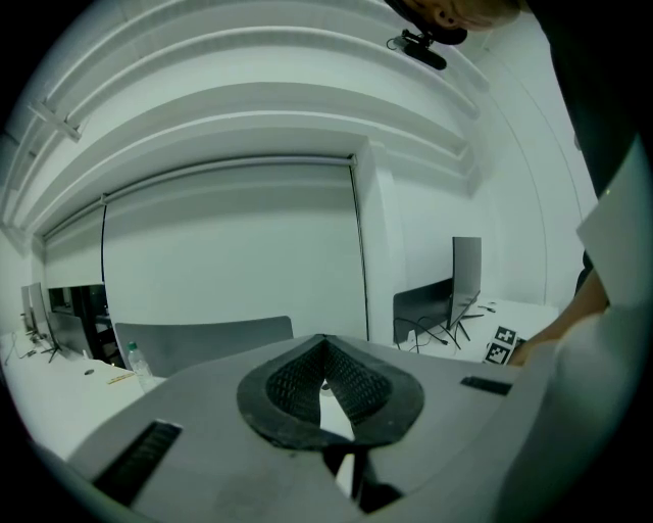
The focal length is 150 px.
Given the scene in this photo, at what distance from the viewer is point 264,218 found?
0.737 m

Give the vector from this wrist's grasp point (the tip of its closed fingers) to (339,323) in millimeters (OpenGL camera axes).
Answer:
(84, -307, -719)

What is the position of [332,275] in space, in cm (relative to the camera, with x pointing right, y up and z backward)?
(4.9, -8.4, -82.2)

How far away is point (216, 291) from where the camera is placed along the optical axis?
67.4 cm

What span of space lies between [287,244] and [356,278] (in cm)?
42.6

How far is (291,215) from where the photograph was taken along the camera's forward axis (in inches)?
30.31

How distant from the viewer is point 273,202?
2.455ft

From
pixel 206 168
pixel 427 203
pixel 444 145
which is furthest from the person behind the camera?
pixel 444 145

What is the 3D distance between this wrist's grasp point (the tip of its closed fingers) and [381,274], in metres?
0.688

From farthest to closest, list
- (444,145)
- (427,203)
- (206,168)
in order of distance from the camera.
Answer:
1. (444,145)
2. (427,203)
3. (206,168)

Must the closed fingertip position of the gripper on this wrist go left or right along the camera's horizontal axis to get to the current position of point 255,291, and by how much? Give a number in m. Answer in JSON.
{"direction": "left", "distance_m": 0.344}

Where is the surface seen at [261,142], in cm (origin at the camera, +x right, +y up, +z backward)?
(-30.3, 58.2, -62.3)

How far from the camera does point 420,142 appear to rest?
78.2 cm

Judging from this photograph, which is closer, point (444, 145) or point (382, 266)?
point (382, 266)

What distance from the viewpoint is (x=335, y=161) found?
806 millimetres

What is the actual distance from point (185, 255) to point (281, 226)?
1.740 feet

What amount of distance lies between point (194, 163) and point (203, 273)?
0.613 meters

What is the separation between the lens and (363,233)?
33.60 inches

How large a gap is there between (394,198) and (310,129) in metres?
0.521

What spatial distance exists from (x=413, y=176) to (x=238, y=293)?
115.0 cm

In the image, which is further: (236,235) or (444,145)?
(444,145)

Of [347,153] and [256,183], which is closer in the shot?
[256,183]

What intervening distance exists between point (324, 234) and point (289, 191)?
0.984 ft

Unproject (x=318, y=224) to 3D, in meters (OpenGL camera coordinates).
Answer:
(-0.022, 0.190, -0.807)

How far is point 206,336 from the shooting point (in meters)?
0.418

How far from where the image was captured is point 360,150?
0.765 metres

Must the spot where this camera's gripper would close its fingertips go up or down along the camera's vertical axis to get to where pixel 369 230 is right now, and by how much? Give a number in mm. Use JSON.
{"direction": "up", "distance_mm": 211}
